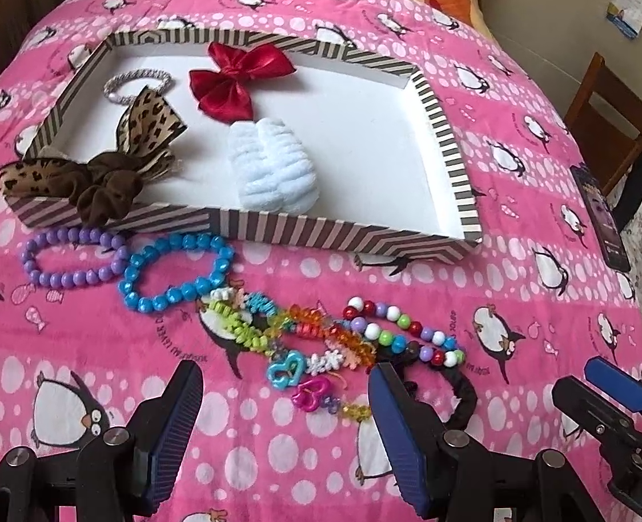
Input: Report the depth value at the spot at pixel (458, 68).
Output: 41.2 centimetres
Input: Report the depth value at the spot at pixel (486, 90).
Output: 40.7 centimetres
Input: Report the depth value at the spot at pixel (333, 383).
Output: 19.5 centimetres
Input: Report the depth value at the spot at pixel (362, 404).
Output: 19.6 centimetres
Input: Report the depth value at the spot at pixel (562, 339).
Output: 26.1 centimetres
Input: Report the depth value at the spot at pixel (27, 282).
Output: 17.3 centimetres
